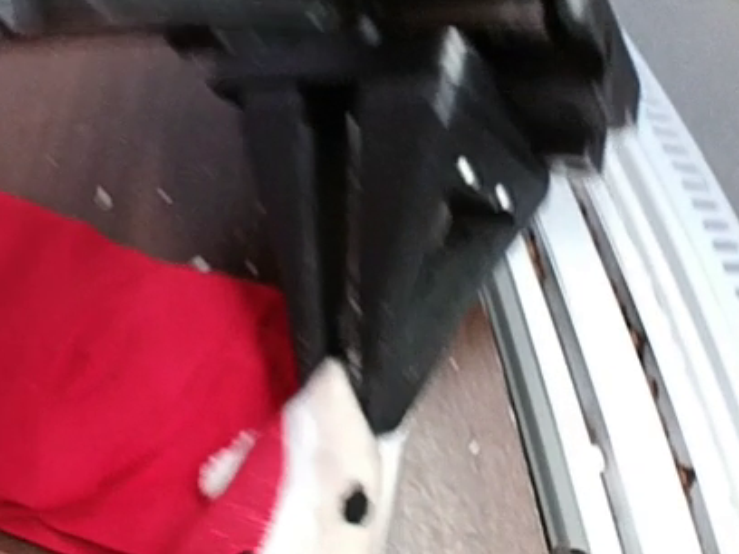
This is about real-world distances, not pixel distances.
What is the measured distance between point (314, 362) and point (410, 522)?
5.1cm

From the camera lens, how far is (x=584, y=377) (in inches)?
7.21

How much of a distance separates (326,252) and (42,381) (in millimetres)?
81

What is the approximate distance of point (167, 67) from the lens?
0.220 m

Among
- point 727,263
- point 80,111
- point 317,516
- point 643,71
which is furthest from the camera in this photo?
point 643,71

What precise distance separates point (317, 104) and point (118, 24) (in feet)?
0.225

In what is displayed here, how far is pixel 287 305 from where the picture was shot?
5.53 inches

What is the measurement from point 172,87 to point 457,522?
0.584 feet

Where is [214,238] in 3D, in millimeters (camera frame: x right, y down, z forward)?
(-48, -12, 183)

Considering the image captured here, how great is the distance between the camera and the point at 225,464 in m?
0.135

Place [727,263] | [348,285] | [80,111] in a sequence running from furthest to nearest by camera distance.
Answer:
[727,263] > [80,111] > [348,285]

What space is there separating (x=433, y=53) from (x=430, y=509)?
0.112 meters

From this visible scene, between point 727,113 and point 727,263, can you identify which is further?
point 727,113

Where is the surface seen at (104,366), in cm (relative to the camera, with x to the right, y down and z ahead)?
(-6.7, 2.3, 14.4)

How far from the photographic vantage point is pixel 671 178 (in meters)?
0.243

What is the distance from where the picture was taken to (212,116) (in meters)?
0.210

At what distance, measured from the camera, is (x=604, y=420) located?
0.579 feet

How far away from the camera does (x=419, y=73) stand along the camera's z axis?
0.110 meters

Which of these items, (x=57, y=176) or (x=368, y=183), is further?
(x=57, y=176)

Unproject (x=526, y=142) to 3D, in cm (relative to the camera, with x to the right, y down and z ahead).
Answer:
(3.6, -3.2, 13.7)

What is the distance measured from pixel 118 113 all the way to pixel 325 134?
109 mm

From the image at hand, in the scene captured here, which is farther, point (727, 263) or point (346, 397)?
point (727, 263)

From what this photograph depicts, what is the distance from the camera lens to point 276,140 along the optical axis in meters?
0.133
